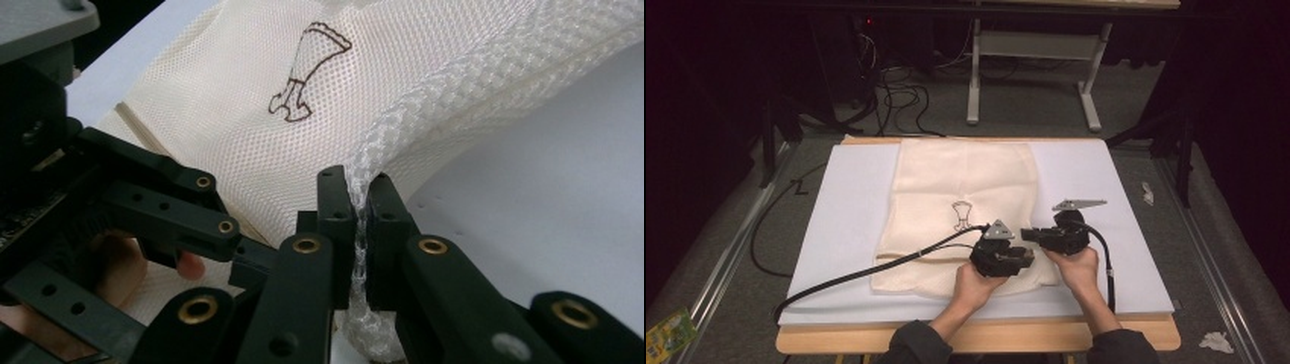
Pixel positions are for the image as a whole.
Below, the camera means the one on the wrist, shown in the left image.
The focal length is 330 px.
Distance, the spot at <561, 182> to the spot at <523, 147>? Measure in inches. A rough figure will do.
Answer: 1 in
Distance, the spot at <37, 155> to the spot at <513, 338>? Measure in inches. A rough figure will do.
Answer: 6 in
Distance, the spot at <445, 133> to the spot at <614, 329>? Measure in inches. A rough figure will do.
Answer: 3 in
